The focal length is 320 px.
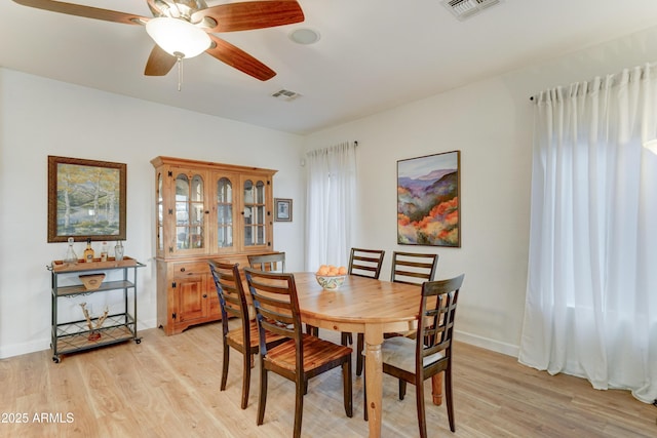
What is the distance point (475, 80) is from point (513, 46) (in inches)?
25.0

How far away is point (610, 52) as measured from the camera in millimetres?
2527

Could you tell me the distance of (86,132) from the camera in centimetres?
343

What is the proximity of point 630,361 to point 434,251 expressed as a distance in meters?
1.75

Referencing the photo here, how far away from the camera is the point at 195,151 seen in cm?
422

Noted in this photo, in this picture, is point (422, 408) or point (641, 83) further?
point (641, 83)

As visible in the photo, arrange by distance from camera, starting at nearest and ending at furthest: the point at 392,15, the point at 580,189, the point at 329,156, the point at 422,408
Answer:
the point at 422,408, the point at 392,15, the point at 580,189, the point at 329,156

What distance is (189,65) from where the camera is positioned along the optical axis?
9.46ft

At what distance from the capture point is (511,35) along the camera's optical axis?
96.3 inches

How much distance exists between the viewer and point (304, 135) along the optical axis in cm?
536

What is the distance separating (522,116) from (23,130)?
4.73 meters

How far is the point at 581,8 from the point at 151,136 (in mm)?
4178

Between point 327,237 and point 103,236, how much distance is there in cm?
273

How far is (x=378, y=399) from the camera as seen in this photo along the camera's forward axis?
5.59ft

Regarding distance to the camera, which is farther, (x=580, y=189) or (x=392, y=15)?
(x=580, y=189)

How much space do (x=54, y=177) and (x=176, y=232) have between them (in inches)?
48.5

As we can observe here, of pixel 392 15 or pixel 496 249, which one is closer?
pixel 392 15

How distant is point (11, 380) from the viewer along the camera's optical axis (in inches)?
101

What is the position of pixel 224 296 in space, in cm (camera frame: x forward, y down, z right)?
(229, 55, -74)

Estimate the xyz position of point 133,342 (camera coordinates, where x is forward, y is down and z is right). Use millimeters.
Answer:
(3354, 1279, -2020)

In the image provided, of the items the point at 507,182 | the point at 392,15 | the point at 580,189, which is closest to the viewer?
the point at 392,15

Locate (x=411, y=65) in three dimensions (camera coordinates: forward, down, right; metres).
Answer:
(2.91, -1.39, 0.74)

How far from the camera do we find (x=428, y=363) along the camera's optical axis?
1836 mm
